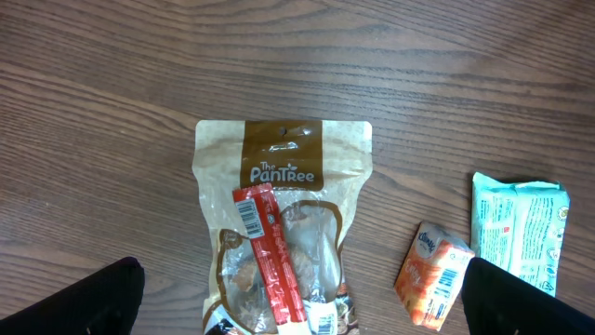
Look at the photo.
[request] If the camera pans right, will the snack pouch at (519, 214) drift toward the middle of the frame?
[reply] yes
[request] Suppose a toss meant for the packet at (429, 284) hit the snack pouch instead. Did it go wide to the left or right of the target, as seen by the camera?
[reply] right
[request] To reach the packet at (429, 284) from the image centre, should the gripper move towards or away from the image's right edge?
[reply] towards
